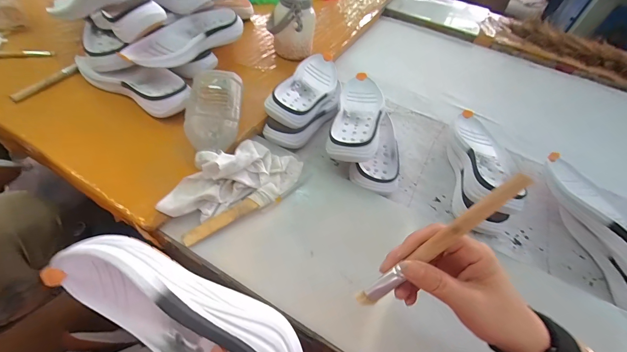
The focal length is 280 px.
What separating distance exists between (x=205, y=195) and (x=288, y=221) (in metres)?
0.135

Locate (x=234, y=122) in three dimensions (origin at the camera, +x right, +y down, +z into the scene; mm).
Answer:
(-139, -95, 502)

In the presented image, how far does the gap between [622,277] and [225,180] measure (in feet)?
2.037

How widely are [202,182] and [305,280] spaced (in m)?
0.223

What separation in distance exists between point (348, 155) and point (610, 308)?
44.0cm

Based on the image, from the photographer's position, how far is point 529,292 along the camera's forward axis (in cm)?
46.2

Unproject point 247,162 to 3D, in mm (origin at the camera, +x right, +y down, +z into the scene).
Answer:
(-111, -23, 476)

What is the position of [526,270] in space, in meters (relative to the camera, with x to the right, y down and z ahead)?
(0.343, 0.152, 0.456)

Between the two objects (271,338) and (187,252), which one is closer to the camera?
(271,338)

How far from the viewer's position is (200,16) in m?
0.649

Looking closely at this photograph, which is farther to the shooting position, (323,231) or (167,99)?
(167,99)

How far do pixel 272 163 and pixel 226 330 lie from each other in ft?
1.105

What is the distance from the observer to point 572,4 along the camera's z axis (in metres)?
1.373

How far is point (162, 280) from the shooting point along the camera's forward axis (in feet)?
0.801

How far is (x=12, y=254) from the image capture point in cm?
43.1

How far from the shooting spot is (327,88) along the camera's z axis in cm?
65.9

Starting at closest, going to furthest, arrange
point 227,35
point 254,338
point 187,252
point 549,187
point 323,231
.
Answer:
point 254,338 → point 187,252 → point 323,231 → point 549,187 → point 227,35

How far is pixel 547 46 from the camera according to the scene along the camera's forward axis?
2.661ft

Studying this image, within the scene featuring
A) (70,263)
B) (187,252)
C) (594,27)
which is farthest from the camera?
(594,27)

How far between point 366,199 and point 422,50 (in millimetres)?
649

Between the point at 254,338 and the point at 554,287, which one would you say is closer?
the point at 254,338

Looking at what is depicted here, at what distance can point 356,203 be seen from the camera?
1.670ft

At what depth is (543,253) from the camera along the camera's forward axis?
492mm
